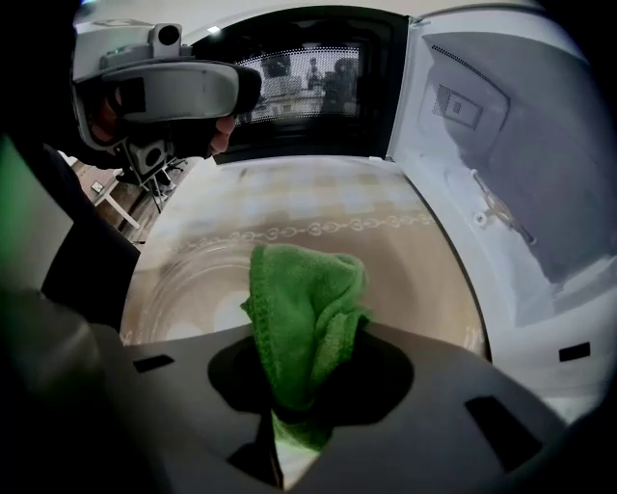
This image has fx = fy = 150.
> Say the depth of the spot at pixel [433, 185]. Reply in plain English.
The spot at pixel [433, 185] is at a depth of 6.0 in.
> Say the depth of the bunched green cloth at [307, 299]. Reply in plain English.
The bunched green cloth at [307, 299] is at a depth of 3.0 in.
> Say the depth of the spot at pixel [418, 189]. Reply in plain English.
The spot at pixel [418, 189] is at a depth of 7.0 in.
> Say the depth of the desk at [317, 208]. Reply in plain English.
The desk at [317, 208] is at a depth of 7.5 in.
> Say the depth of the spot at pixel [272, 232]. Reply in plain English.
The spot at pixel [272, 232] is at a depth of 6.8 in.
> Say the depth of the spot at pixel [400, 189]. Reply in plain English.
The spot at pixel [400, 189] is at a depth of 8.1 in.
